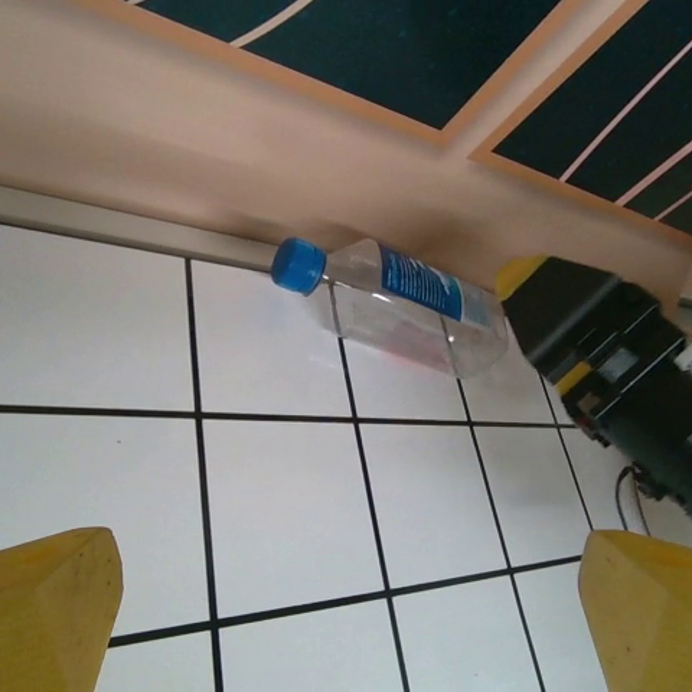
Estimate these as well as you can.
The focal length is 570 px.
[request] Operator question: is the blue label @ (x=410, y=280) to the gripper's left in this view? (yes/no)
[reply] No
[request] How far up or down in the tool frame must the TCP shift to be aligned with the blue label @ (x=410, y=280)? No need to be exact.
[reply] Down 5 centimeters
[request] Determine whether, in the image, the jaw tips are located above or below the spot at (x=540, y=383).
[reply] Below
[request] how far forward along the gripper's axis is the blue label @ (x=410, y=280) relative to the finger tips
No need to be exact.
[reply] 27 centimeters
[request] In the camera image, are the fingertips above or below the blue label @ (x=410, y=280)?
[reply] Below
